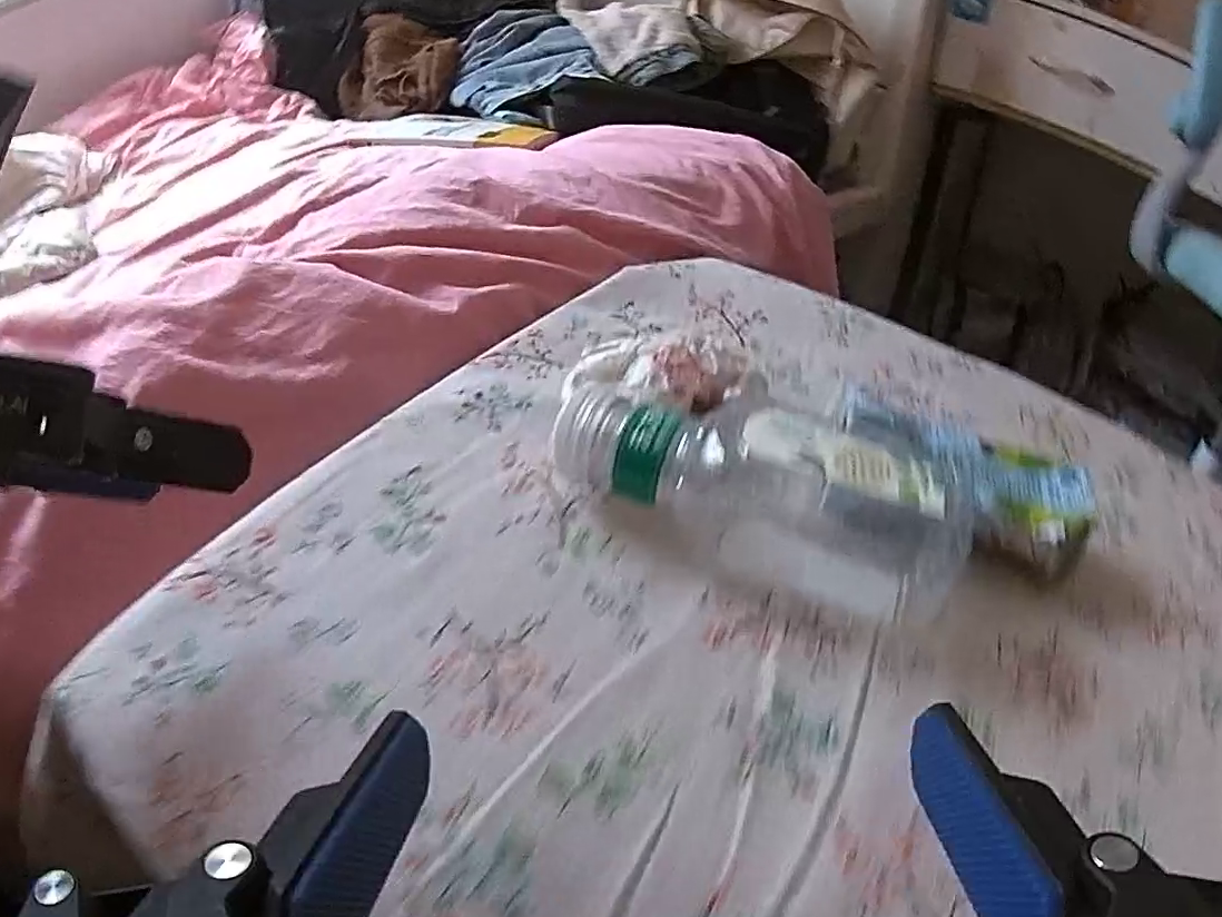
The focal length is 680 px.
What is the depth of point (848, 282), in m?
1.050
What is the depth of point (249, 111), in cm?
79.4
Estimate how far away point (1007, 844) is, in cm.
7.6
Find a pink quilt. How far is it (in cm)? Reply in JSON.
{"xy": [283, 280], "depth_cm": 34.6}
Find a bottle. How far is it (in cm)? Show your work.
Position in the image: (796, 506)
Endpoints: (555, 424), (963, 557)
Apparent size = sqrt((963 - 555)**2 + (557 - 424)**2) = 429 px
Real size ~ 16.4 cm
Depth = focal length * real size / apparent size = 680 * 16.4 / 429 = 26.0 cm
